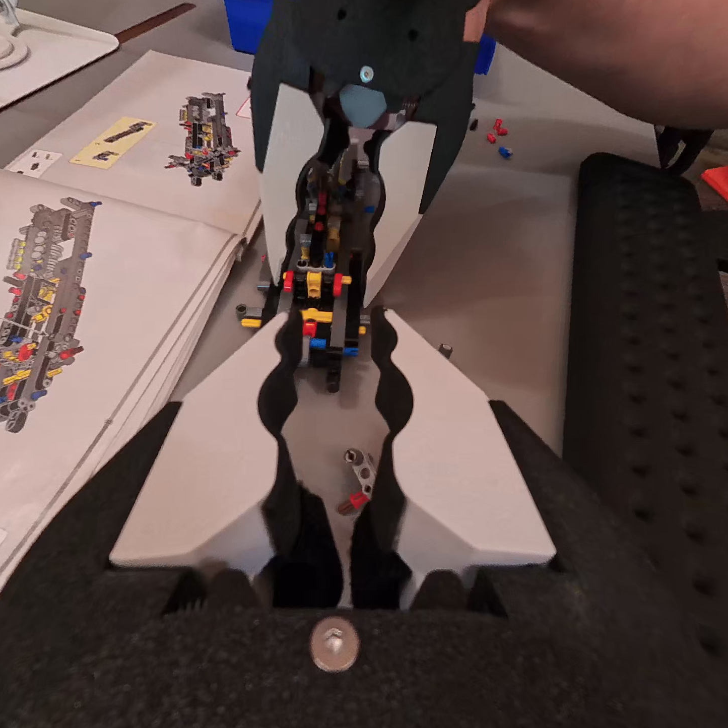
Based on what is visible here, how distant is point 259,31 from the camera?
0.43 meters

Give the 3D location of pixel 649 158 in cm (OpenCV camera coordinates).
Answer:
(29.1, -21.1, 43.6)

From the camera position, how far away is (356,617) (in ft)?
0.17

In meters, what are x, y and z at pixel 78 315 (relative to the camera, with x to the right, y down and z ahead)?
(-0.161, -0.027, 0.218)

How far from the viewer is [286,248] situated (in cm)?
22.2

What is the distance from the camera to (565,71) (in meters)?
0.29

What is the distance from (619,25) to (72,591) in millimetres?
378

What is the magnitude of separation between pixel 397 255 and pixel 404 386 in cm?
14.2

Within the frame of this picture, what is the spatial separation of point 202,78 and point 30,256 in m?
0.28

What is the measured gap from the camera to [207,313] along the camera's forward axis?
238 mm

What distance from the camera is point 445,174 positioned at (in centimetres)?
20.1

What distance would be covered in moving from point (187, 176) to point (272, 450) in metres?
0.30

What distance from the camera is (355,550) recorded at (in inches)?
7.15

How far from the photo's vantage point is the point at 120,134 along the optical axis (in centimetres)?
32.5

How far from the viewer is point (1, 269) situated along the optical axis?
218mm

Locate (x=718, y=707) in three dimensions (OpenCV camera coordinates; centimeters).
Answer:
(12.6, 12.3, 15.4)

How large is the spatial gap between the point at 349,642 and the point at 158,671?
23mm
